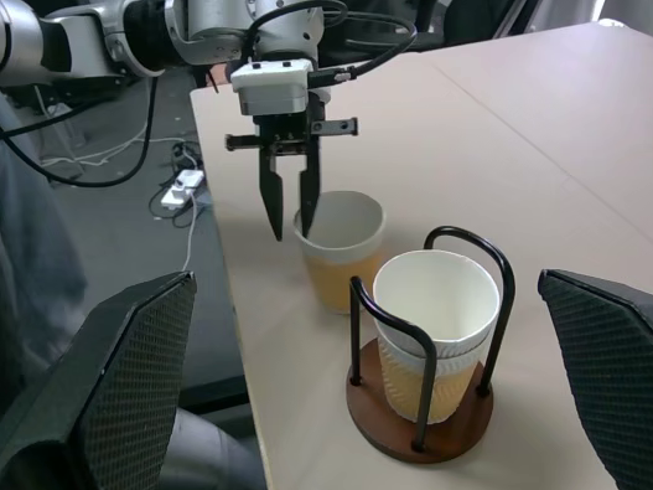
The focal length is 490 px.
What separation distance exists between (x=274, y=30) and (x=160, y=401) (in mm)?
344

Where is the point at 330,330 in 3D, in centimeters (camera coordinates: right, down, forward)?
(0.3, 7.0, 40.6)

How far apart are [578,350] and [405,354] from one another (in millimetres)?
186

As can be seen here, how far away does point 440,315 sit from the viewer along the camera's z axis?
30.6 cm

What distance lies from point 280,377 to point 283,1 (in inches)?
11.13

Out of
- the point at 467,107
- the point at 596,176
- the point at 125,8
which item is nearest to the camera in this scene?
the point at 125,8

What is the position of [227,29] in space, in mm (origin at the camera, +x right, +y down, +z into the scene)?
(-75, -165, 371)

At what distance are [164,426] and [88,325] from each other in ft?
0.072

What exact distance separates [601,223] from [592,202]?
34 mm

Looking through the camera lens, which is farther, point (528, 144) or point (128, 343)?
point (528, 144)

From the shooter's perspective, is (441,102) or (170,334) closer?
(170,334)

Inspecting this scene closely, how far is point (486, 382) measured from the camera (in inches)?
13.35

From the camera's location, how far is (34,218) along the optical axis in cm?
84.7

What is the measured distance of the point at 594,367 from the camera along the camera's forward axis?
0.283 feet

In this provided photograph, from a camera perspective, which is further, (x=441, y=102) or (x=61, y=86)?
(x=441, y=102)

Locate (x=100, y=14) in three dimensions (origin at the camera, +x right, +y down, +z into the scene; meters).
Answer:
(-0.190, -0.195, 0.406)

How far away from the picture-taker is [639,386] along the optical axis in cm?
7.4

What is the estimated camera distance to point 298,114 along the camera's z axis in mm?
354

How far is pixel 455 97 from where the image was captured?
716mm

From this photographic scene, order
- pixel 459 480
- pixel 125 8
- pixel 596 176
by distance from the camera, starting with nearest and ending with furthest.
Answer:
pixel 459 480, pixel 125 8, pixel 596 176

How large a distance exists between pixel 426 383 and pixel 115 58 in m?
0.364

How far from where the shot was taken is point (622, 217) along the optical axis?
49.1 centimetres

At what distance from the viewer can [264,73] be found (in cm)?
31.4
